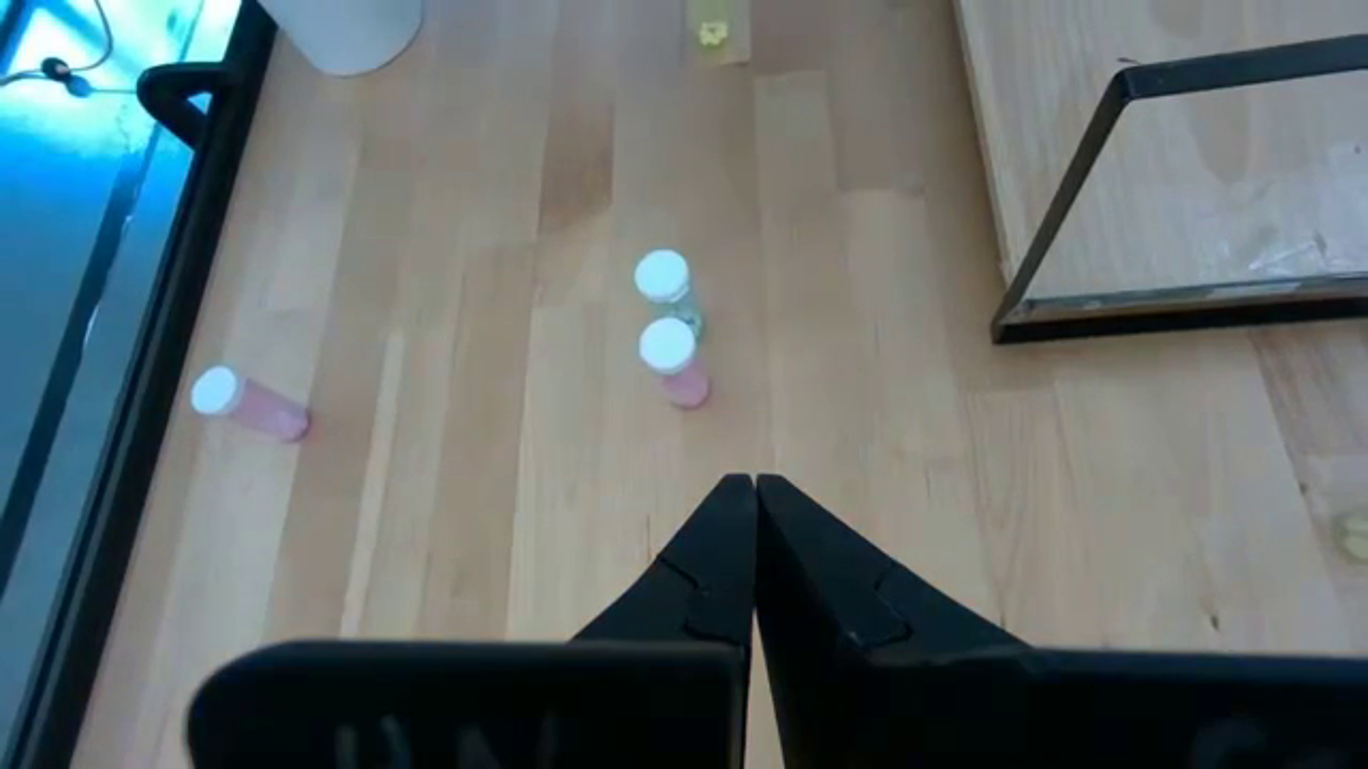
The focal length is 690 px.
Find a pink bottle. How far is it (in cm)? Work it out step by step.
Pixel: (229, 396)
Edges: (196, 381), (301, 433)
Size in the image = √((301 − 196)² + (433 − 381)²) = 117 px
True size ≈ 6.2 cm
Depth = focal length × true size / size in the image = 690 × 6.2 / 117 = 36.6 cm
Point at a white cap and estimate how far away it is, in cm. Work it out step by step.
Pixel: (667, 349)
Edges: (640, 347), (695, 347)
Size in the image = 695 − 640 = 55 px
True size ≈ 2.6 cm
Depth = focal length × true size / size in the image = 690 × 2.6 / 55 = 32.6 cm
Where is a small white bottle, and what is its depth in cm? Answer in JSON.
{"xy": [663, 268], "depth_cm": 33.8}
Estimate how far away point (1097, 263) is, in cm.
31.8
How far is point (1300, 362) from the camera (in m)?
0.33
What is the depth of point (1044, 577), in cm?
31.5
